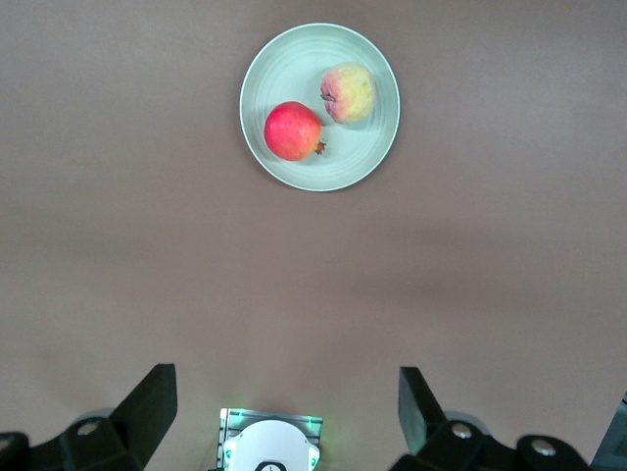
Query: from the fingertips, is the red fruit under 86cm away
Result: Yes.
